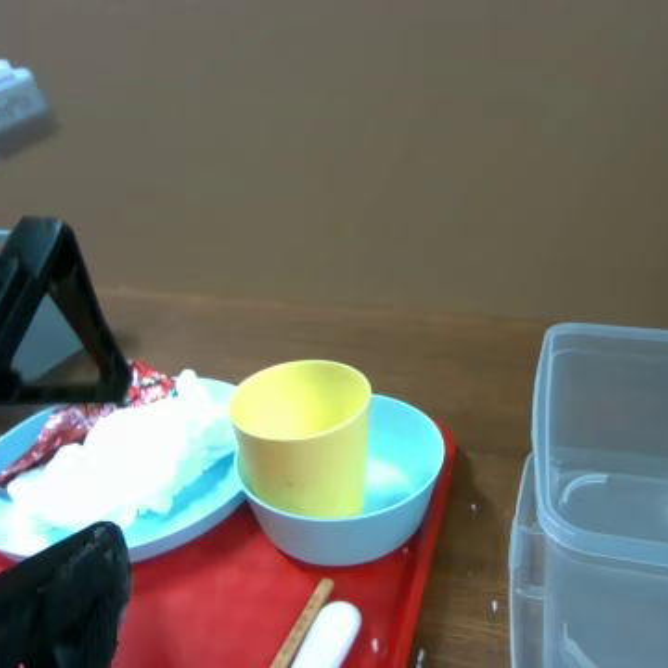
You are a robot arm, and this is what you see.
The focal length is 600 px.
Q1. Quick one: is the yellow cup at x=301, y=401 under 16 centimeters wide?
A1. yes

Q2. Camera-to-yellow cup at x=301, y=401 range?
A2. Around 35.2 centimeters.

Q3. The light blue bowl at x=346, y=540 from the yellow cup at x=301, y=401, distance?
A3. Roughly 8.5 centimeters.

